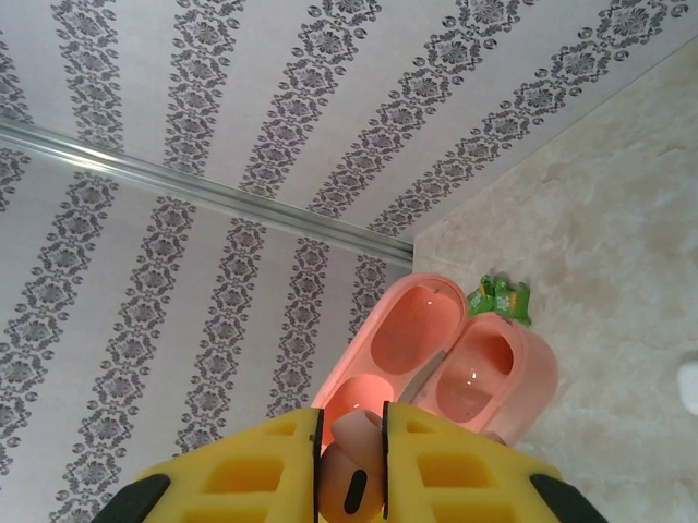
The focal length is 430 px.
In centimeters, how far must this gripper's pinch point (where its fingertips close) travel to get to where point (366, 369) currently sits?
2.0

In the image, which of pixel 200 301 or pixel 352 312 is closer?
pixel 200 301

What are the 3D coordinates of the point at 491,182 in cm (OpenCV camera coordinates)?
(23.5, -13.9, 71.0)

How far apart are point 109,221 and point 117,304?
14.7 centimetres

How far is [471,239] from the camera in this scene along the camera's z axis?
28.39 inches

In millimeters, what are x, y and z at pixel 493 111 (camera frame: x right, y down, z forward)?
(193, -207, 571)

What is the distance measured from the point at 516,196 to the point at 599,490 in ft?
1.30

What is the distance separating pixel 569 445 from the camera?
1.501ft

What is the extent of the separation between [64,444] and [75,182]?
419 mm

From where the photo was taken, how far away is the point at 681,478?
35.7 centimetres

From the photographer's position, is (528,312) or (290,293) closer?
(528,312)

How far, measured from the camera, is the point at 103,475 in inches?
24.07

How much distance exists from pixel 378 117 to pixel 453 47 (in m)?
0.15

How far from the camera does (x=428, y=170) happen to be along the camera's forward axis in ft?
2.31

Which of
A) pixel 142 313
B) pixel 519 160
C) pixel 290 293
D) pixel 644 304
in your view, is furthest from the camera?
pixel 290 293

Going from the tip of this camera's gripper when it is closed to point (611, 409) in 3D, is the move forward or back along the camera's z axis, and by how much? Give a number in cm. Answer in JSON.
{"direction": "forward", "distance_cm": 33.2}

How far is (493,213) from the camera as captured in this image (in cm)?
68.6

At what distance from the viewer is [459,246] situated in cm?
75.0

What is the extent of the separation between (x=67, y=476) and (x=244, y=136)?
55.6cm

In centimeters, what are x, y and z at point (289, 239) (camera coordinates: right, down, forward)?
(-11.9, -5.4, 86.1)

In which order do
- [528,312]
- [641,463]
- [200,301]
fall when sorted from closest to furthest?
[641,463], [528,312], [200,301]

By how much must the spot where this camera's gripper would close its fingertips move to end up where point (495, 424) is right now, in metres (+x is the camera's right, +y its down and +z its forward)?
(0.034, 0.003, 0.009)

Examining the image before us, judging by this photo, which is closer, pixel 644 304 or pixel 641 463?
pixel 641 463

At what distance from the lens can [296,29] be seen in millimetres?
493

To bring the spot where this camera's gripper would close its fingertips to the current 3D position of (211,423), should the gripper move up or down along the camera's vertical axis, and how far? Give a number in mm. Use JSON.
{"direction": "down", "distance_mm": 220}

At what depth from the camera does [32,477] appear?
57.9cm

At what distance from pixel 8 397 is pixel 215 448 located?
711 millimetres
